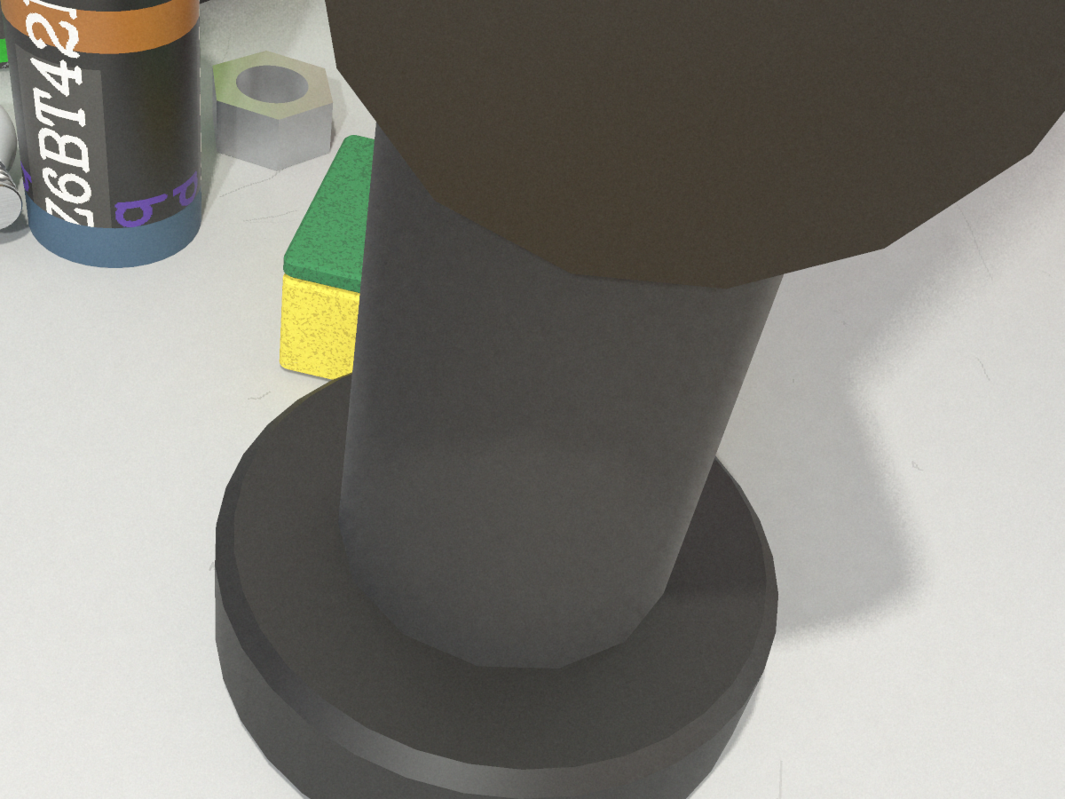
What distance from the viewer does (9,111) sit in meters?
0.44

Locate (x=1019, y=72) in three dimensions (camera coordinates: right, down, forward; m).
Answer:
(0.060, -0.040, 0.159)

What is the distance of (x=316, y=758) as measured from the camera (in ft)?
0.86

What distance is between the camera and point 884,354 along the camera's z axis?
0.42 metres

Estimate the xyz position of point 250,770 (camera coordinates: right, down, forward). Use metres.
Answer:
(-0.061, 0.080, 0.281)

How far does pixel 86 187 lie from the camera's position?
0.37 m

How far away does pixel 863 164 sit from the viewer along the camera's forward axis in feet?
0.55

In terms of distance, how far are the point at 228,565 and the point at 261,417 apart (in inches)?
3.36

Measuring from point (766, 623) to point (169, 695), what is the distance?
135mm

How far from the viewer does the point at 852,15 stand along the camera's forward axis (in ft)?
0.50

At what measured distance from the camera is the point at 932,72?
15.9cm

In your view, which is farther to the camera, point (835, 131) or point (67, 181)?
point (67, 181)

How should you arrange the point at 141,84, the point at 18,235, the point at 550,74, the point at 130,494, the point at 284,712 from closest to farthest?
the point at 550,74, the point at 284,712, the point at 130,494, the point at 141,84, the point at 18,235

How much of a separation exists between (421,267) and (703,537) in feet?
0.40

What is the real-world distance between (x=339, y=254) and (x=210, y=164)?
113 millimetres

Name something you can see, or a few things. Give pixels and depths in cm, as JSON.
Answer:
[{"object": "nut", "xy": [272, 123], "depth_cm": 42.9}]

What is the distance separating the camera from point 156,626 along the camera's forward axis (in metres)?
0.30

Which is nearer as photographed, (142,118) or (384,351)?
(384,351)
